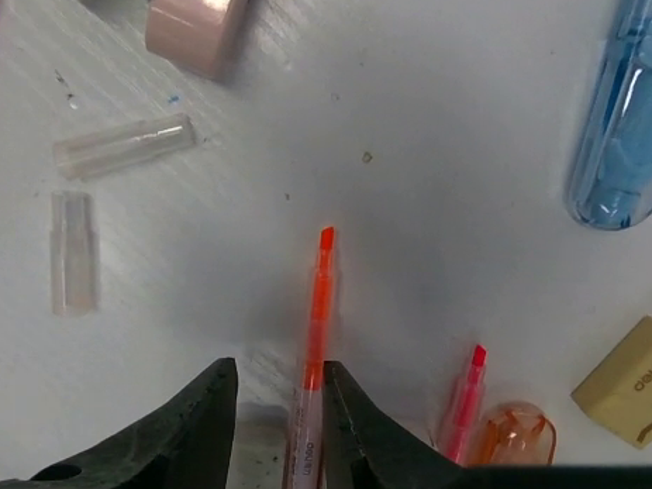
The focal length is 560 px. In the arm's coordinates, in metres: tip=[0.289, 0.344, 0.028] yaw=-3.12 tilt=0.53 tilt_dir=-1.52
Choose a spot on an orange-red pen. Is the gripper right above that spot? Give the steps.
Orange-red pen: pixel (306, 422)
Where the gripper would land: (279, 353)
Offset right in the image ≈ 0.008 m
Offset up in the image ≈ -0.020 m
Image right, in the arm's axes = (cos(yaw), sin(yaw)) = (cos(-3.12), sin(-3.12)) = (-1.000, -0.022)
Image up, in the arm's axes = (-sin(yaw), cos(yaw)) = (0.022, -1.000)
Move = offset right × image right + offset up × image up = 0.008 × (-1.000, -0.022) + (-0.020) × (0.022, -1.000) = (-0.008, 0.020) m
Target = tip + move = (0.289, 0.344) + (-0.008, 0.020) = (0.281, 0.364) m
Length of the move = √((-0.008)² + 0.020²) = 0.022 m
Lined up (within 0.02 m)? 0.022 ≥ 0.02, so no
